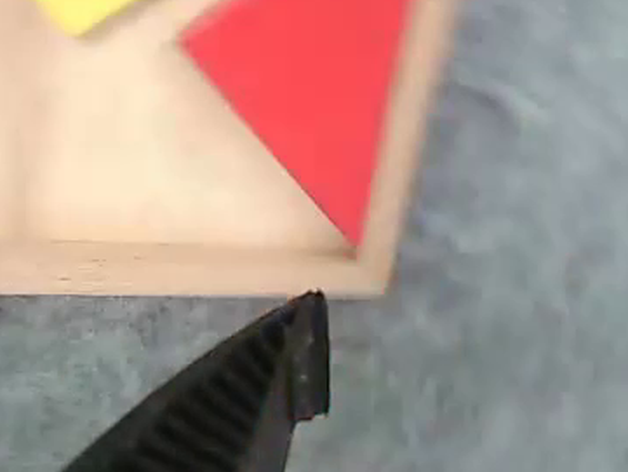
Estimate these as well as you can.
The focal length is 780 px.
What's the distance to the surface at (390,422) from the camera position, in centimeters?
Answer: Roughly 24.6 centimeters.
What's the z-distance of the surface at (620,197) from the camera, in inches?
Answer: Somewhere near 8.9 inches.
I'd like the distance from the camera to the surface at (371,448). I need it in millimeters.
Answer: I'd estimate 249 millimeters.
